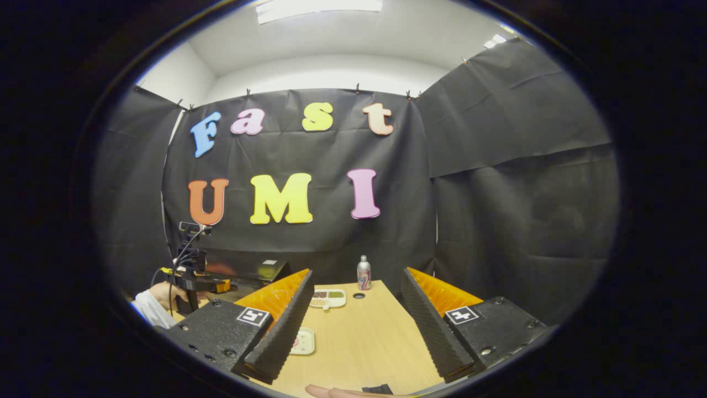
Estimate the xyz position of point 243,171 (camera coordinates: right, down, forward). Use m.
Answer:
(-0.639, -0.203, 0.860)

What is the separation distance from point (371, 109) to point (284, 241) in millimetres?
1081

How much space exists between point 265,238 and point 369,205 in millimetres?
596

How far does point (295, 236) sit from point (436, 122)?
1.125 m

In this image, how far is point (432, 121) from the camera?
95.8 centimetres

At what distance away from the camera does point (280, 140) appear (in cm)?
92.2

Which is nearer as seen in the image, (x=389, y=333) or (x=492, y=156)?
(x=389, y=333)

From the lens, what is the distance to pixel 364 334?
0.403 meters

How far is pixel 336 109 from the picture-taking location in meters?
1.008

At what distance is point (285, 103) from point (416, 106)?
94.1 centimetres

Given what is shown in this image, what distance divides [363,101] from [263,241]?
1.189 m

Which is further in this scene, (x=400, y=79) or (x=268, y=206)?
(x=400, y=79)

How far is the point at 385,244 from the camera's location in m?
0.940

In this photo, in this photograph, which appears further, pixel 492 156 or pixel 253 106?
pixel 253 106

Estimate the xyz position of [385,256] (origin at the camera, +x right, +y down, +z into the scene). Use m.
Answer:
(0.171, 0.343, 0.932)

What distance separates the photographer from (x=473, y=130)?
0.660m

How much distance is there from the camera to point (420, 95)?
105.5cm

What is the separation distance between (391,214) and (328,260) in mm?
446

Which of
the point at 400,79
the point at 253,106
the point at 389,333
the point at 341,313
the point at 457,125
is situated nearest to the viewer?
the point at 389,333

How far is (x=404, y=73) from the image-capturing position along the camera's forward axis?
1.382 m

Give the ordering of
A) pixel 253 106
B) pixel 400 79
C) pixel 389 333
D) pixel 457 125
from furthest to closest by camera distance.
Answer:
pixel 400 79, pixel 253 106, pixel 457 125, pixel 389 333

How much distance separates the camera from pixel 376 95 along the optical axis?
108.0 cm

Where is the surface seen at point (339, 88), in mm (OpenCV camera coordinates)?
(-115, -951, 1044)
